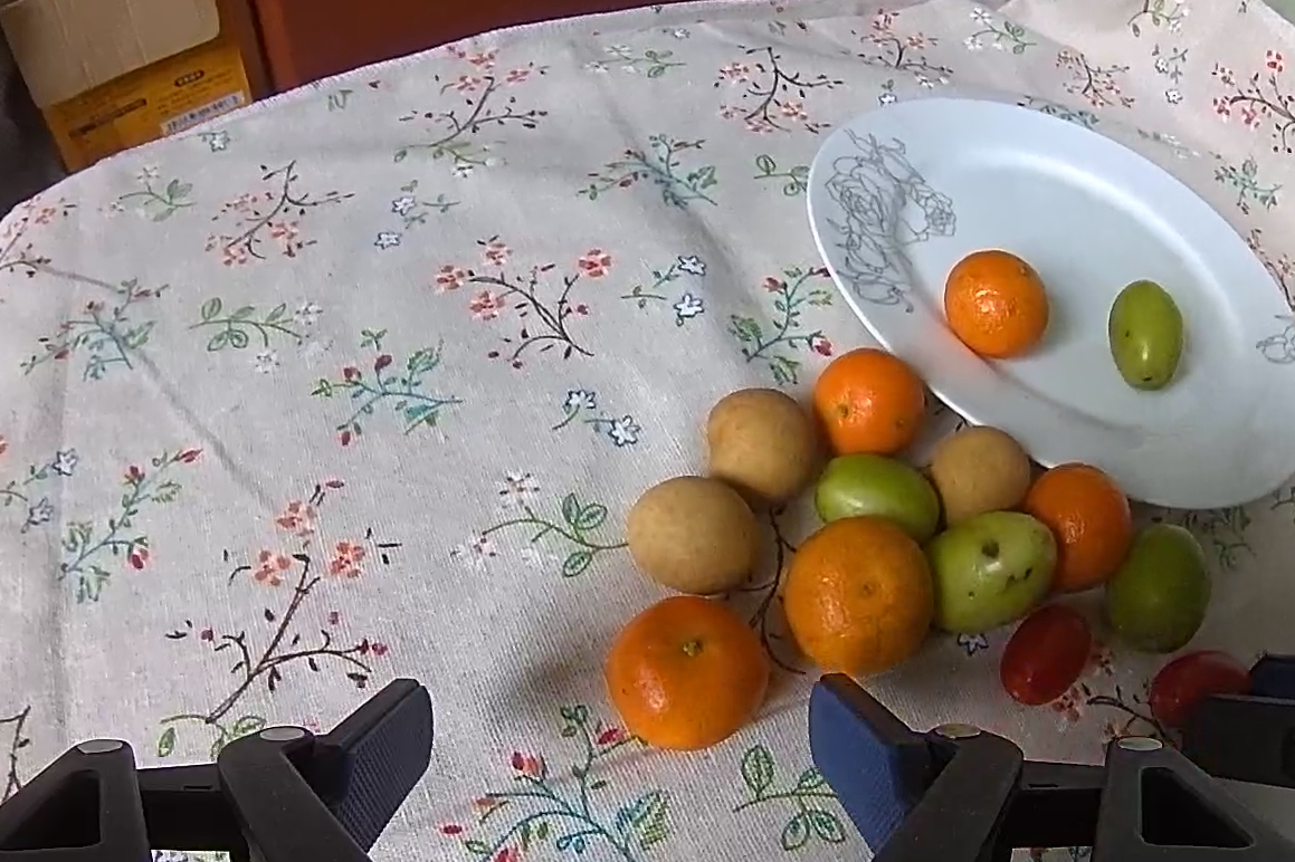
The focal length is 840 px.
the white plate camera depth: 287 mm
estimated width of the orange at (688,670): 33 mm
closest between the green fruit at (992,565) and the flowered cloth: The green fruit
